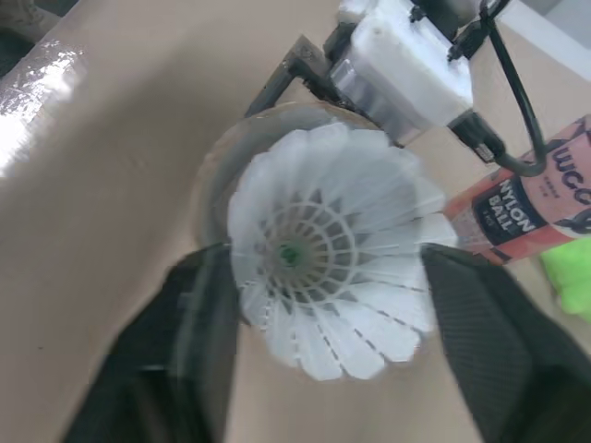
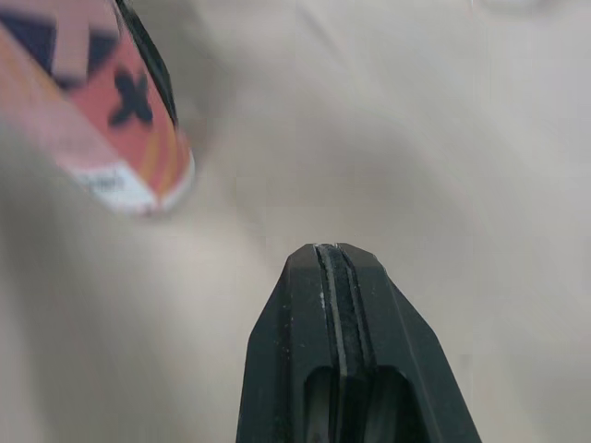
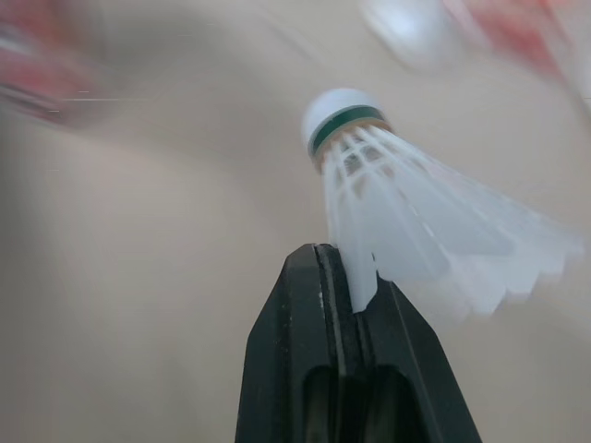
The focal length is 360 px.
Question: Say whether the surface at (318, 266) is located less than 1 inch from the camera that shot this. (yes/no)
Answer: No.

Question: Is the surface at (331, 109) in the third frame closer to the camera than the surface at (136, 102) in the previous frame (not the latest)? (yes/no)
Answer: Yes.

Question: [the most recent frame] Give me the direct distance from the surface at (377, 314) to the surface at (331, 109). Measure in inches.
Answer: 2.5 inches.

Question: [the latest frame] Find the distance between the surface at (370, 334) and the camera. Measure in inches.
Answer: 2.4 inches.

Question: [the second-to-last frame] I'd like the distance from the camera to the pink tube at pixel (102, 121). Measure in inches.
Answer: 5.3 inches.

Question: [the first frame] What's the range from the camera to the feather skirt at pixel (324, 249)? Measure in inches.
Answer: 5.1 inches.

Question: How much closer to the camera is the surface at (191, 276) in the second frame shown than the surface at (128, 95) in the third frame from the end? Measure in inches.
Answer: 2.6 inches.

